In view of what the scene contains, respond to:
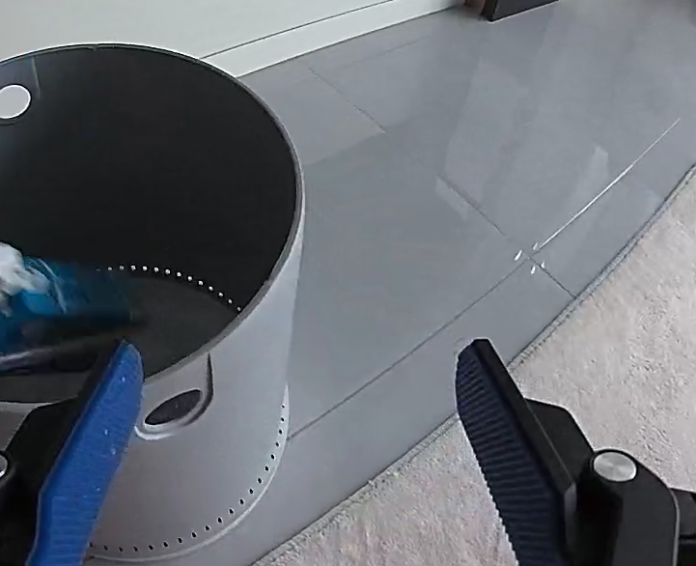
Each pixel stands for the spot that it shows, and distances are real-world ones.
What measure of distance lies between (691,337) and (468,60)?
0.526m

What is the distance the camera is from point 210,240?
42.1 cm

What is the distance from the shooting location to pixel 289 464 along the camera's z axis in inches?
18.42

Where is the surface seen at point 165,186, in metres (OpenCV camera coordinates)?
(-0.122, -0.063, 0.381)

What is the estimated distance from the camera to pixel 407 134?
72.9 centimetres

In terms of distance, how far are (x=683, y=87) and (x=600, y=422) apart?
0.767 metres

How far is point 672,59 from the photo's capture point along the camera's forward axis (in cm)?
101.8

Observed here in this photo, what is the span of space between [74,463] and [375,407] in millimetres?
444

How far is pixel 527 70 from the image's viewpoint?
87.7cm

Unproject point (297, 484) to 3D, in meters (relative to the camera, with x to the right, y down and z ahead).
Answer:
(-0.038, 0.163, 0.459)

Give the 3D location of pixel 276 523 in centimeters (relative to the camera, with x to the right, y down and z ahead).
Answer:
(-5.2, 18.9, 43.7)

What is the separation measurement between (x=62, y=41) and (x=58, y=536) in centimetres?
59.1

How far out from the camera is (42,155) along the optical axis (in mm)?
340

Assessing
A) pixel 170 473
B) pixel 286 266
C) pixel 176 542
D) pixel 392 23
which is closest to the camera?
pixel 286 266

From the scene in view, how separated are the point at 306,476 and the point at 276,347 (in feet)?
0.766

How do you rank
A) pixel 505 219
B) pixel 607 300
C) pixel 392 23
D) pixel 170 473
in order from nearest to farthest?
pixel 170 473, pixel 607 300, pixel 505 219, pixel 392 23

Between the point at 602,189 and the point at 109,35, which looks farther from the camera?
the point at 602,189

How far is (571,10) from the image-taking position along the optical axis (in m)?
1.055

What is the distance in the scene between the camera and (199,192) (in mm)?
372

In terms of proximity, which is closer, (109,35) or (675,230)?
(109,35)

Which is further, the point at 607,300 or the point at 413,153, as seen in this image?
the point at 413,153

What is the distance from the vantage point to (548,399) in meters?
0.528

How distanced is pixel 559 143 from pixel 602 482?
0.774 meters
